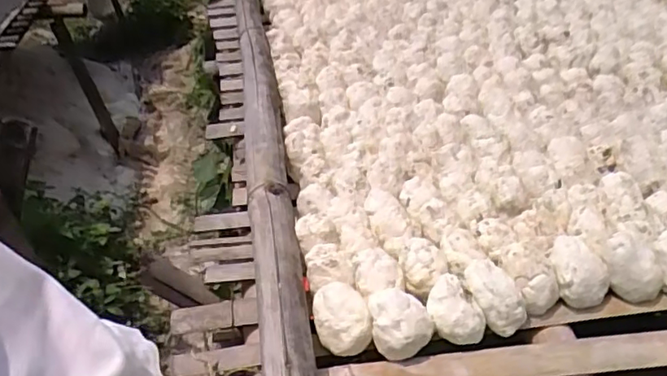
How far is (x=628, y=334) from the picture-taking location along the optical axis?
0.686 meters

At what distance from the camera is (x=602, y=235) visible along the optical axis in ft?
2.386

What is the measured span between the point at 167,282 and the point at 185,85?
1.897 meters

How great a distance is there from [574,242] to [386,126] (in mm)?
356

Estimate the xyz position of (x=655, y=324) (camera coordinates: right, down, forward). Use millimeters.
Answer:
(395, 167, 699)

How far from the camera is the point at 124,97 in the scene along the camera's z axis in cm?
250.0

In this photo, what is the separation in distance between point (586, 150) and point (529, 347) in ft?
1.209

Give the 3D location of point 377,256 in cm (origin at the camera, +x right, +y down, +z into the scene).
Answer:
(5.4, 8.5, 70.6)

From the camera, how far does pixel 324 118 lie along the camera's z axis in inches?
39.40

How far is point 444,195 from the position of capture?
83.1 cm

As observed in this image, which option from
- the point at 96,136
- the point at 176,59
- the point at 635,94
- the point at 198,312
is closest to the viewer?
the point at 198,312

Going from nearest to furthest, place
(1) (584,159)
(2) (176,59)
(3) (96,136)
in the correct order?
(1) (584,159) < (3) (96,136) < (2) (176,59)

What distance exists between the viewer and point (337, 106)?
987mm

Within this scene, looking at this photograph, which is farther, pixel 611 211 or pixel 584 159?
pixel 584 159

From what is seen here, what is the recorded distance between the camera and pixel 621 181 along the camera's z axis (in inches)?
32.36

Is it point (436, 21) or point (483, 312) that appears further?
point (436, 21)

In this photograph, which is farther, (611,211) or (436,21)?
(436,21)

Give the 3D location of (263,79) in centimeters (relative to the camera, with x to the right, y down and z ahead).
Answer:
(-12.3, -19.3, 101.0)

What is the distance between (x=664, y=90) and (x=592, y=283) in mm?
526

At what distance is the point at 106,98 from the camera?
2.524 metres

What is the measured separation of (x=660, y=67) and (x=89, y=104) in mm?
2034

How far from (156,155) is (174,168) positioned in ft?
0.375

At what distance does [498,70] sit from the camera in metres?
1.073
